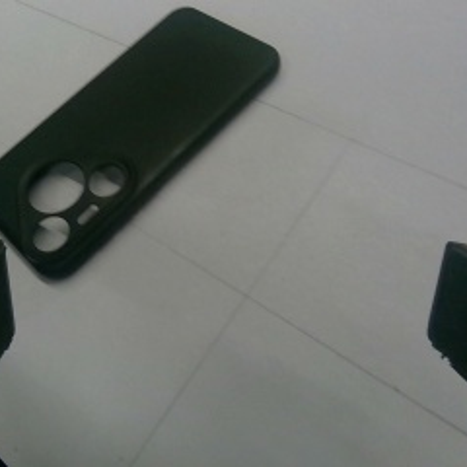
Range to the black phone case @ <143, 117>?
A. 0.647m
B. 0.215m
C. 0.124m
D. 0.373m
B.
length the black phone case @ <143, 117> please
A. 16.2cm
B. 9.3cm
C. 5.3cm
A.
